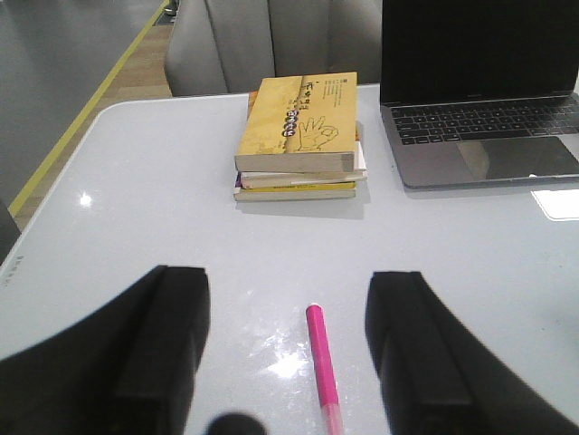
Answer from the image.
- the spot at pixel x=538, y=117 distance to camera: 64.5 cm
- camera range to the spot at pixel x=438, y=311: 9.4 cm
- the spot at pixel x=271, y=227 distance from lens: 52.2 cm
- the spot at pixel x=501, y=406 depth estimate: 6.8 cm
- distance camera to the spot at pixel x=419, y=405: 7.1 cm
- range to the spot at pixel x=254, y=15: 98.4 cm
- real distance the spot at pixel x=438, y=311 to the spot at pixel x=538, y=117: 65.6 cm
